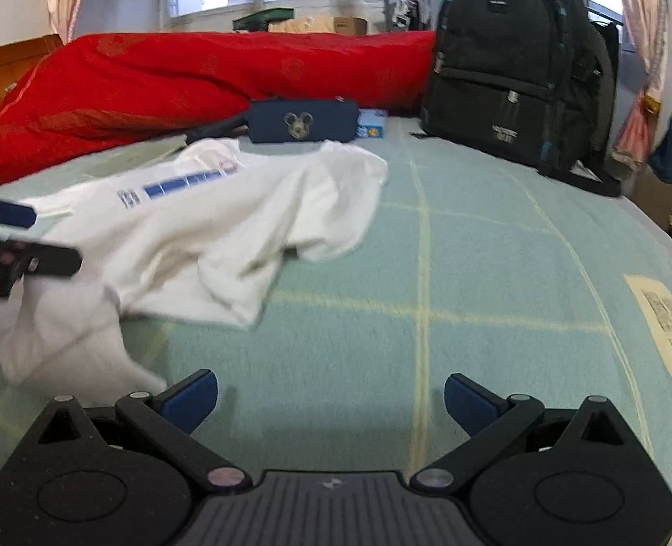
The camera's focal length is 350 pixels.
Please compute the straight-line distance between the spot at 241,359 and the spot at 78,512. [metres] 0.15
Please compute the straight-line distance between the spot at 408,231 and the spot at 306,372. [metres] 0.17
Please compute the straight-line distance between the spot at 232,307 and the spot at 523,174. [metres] 0.48
